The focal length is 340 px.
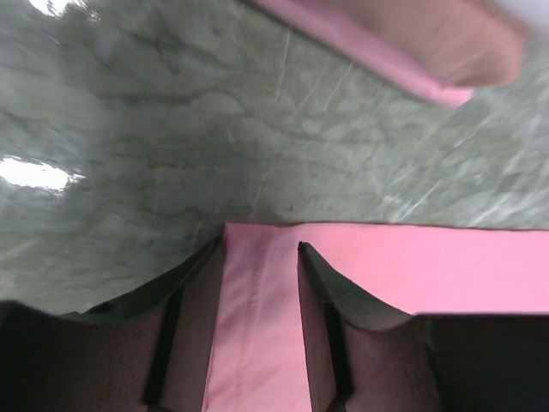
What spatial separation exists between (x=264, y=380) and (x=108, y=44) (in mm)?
186

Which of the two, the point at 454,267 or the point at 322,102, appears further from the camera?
the point at 454,267

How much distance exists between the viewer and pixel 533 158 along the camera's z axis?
0.217 meters

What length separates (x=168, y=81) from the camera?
0.119 meters

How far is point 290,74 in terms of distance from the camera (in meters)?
0.134

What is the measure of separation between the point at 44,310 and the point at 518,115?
26.3cm

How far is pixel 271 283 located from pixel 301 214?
39mm

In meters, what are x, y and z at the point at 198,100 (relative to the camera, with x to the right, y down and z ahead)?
(-0.028, -0.040, 0.125)

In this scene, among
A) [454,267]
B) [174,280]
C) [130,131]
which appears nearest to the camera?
[174,280]

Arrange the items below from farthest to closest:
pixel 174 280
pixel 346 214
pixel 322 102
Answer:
pixel 346 214, pixel 322 102, pixel 174 280

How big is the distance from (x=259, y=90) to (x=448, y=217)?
0.481 ft

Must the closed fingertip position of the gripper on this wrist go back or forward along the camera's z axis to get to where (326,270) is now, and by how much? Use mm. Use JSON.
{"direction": "back", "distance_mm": 43}

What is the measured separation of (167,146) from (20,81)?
0.158 feet

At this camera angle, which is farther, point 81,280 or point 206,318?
point 81,280

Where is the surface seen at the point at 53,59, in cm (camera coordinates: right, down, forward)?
(-6.9, -4.6, 10.4)

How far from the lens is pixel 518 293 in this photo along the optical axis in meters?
0.275

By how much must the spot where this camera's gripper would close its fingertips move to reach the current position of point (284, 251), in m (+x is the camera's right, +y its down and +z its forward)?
(0.011, 0.004, 0.017)

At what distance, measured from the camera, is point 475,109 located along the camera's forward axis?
0.180m

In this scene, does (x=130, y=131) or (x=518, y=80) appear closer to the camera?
(x=130, y=131)

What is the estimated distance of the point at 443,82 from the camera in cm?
13.8

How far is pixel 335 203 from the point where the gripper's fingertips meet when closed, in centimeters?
4.7

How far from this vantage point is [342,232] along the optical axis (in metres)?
0.178

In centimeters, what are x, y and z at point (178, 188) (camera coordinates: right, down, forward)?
(-3.8, -0.8, 13.6)

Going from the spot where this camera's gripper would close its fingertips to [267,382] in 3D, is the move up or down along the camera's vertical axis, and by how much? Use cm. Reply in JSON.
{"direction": "down", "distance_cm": 8.6}

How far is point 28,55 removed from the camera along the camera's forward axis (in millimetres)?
101

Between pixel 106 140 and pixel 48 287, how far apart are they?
6.4 cm

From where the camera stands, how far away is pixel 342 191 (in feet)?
0.551
